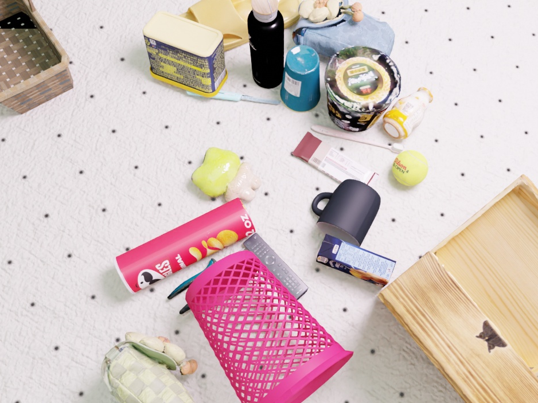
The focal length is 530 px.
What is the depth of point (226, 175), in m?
0.906
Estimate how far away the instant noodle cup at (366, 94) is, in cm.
96.8
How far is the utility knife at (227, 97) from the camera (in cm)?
99.6
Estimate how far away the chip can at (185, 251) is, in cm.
87.3
